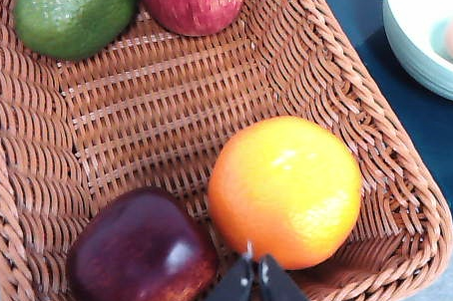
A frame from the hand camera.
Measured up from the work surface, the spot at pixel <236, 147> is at 6.5 cm.
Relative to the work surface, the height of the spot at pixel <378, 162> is 5.3 cm.
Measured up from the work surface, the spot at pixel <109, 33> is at 3.4 cm.
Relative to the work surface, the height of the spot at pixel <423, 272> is 6.3 cm.
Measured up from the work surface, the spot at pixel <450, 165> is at 0.0 cm.
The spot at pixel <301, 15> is 5.3 cm above the work surface.
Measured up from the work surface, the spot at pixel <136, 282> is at 6.8 cm.
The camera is 26.3 cm above the work surface.
